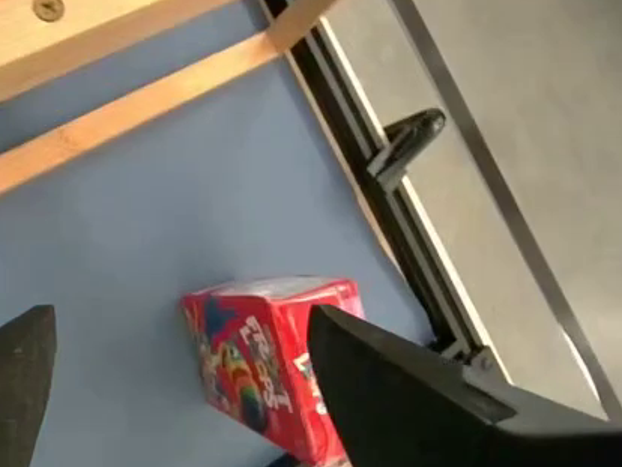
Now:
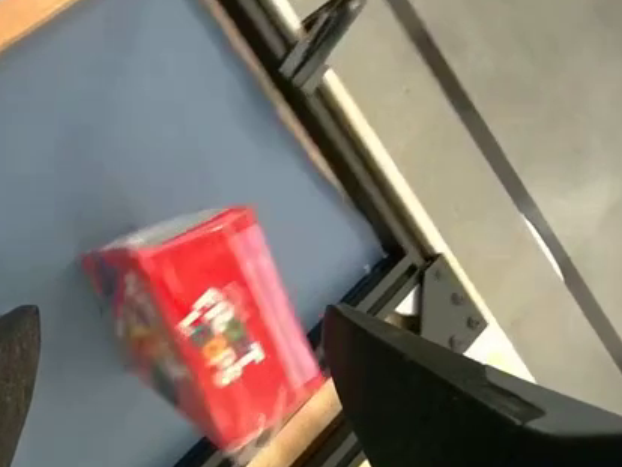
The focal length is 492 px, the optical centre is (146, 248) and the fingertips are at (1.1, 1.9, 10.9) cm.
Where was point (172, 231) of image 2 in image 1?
[293, 289]
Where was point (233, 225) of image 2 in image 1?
[342, 293]
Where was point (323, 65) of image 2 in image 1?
[403, 170]
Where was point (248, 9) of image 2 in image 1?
[347, 117]
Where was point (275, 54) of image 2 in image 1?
[364, 156]
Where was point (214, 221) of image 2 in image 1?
[327, 287]
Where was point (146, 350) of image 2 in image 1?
[240, 383]
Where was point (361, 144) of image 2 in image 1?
[427, 240]
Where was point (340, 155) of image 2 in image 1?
[407, 246]
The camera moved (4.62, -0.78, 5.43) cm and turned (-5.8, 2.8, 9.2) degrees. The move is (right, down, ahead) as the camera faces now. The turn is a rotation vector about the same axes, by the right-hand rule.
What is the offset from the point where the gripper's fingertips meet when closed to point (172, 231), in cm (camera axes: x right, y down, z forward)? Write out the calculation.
Match in image 1: (293, 289)
Lens distortion: small
Without the rotation = (293, 289) rotated by (5.8, -2.8, -9.2) degrees = (268, 217)
Parallax in x = 268 - 172 = 96 px
Pixels from centre = 268 - 146 = 122 px
Depth = (focal length × move right - pixels from centre × move ahead) / parallax = (492 × 4.62 - 122 × 5.43) / 96 = (2273.04 - 662.46) / 96 = 1610.58 / 96 = 16.8 cm
Right of the camera = (x - centre x) × depth / focal length = (172 - 146) × 16.8 / 492 = 0.9 cm
Down from the camera = (y - centre y) × depth / focal length = (231 - 248) × 16.8 / 492 = -0.6 cm
From the fingertips = (right, down, depth) - fingertips = (0.9, -0.6, 16.8) - (1.1, 1.9, 10.9) = (-0.2, -2.5, 5.9) cm
If I closed now, would that point be between the fingertips? no
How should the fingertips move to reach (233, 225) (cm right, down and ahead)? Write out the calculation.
Match in image 1: (342, 293)
Lens distortion: small
Without the rotation = (342, 293) rotated by (5.8, -2.8, -9.2) degrees = (315, 214)
Parallax in x = 315 - 233 = 82 px
Pixels from centre = 315 - 146 = 169 px
Depth = (focal length × move right - pixels from centre × move ahead) / parallax = (492 × 4.62 - 169 × 5.43) / 82 = (2273.04 - 917.67) / 82 = 1355.37 / 82 = 16.5 cm
Right of the camera = (x - centre x) × depth / focal length = (233 - 146) × 16.5 / 492 = 2.9 cm
Down from the camera = (y - centre y) × depth / focal length = (225 - 248) × 16.5 / 492 = -0.8 cm
From the fingertips = (right, down, depth) - fingertips = (2.9, -0.8, 16.5) - (1.1, 1.9, 10.9) = (1.8, -2.7, 5.6) cm
If I closed now, would that point be between the fingertips? no
